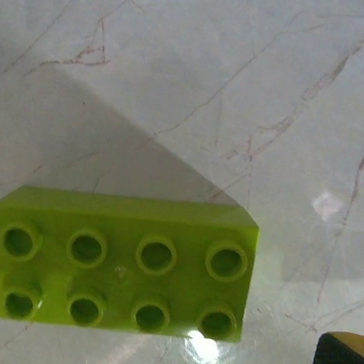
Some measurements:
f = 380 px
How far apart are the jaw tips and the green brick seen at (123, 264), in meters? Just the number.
0.024
